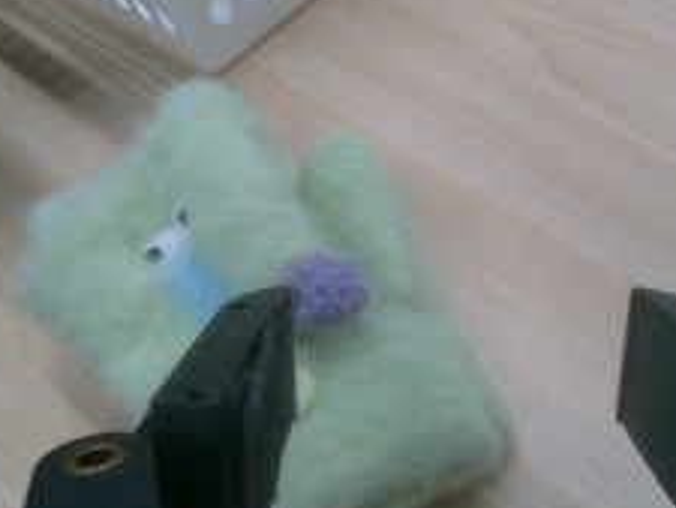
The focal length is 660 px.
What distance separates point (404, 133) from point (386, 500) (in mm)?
124

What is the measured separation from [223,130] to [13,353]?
4.06 inches

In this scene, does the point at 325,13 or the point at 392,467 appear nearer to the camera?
the point at 392,467

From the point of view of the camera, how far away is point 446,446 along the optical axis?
132 mm

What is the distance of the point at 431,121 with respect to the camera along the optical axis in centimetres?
21.3

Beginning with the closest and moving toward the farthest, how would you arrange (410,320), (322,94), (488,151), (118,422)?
1. (410,320)
2. (118,422)
3. (488,151)
4. (322,94)

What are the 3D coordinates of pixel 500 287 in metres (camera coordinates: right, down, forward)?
(0.044, 0.009, 0.173)

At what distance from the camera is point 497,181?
0.634 ft

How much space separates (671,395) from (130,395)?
10.2cm

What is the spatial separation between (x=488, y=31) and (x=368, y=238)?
116 mm

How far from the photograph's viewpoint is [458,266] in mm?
180

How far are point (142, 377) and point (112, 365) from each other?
0.012 meters

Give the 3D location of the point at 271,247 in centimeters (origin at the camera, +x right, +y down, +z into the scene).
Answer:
(-1.3, -0.1, 13.6)

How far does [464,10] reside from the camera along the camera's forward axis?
24.1 cm

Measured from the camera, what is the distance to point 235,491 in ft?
0.228

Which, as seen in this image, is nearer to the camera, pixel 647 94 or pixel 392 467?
pixel 392 467

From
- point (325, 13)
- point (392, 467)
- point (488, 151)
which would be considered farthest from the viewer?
point (325, 13)

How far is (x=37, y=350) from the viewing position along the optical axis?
0.199 m

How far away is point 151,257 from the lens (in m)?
0.151

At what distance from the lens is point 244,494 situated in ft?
0.230

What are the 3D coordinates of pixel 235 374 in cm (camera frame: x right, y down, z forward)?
(-1.1, 1.3, 7.2)

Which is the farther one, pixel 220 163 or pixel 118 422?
pixel 118 422
